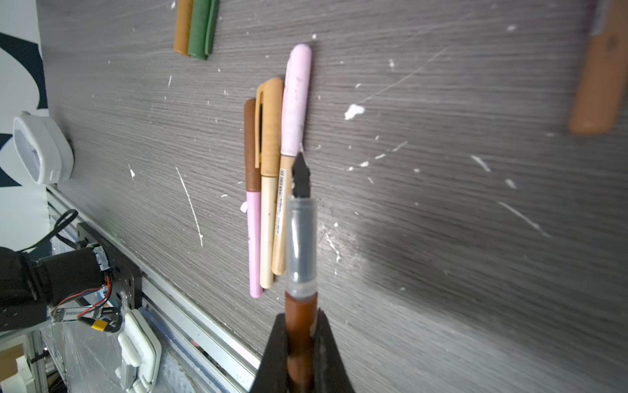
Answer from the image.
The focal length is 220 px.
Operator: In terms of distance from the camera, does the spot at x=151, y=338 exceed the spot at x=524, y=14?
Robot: yes
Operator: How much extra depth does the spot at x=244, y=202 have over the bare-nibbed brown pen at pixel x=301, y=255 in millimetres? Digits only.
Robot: 96
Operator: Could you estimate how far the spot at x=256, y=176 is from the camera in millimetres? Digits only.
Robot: 153
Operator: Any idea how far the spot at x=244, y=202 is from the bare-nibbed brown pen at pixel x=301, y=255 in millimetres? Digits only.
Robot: 108
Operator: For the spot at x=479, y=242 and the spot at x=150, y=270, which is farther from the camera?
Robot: spot at x=150, y=270
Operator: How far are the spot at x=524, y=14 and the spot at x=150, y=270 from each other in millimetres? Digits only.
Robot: 367
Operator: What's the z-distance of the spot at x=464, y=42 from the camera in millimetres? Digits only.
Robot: 96
